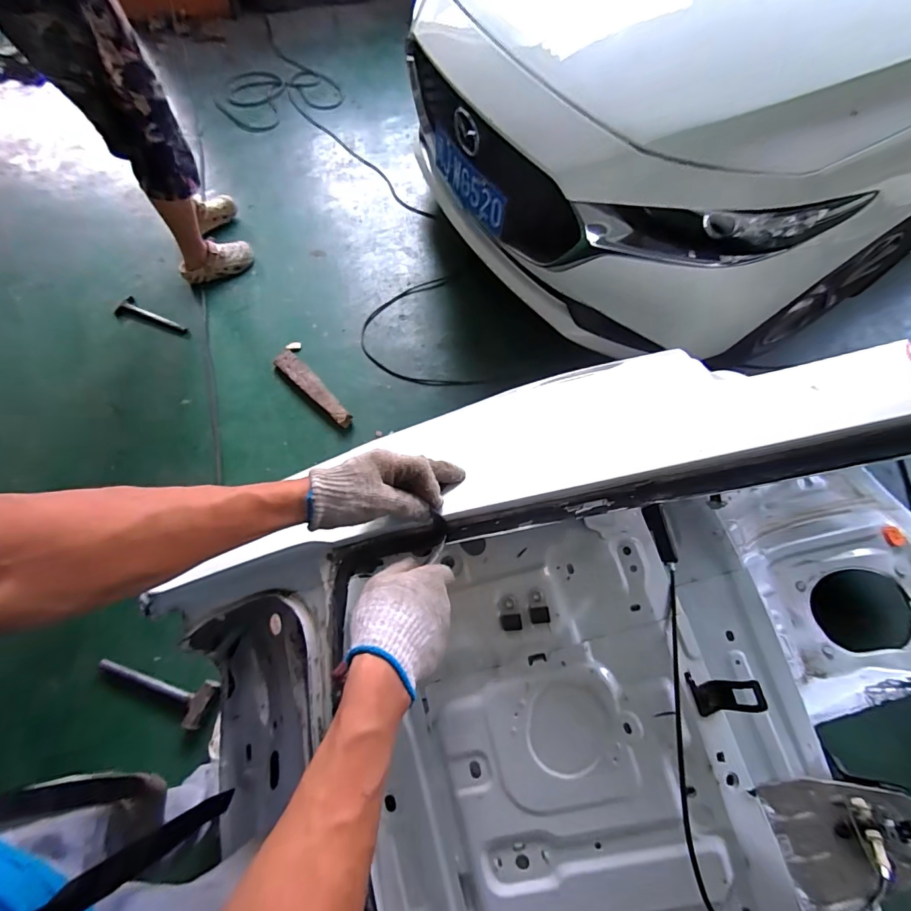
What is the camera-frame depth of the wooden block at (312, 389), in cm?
145.9
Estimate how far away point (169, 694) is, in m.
1.056
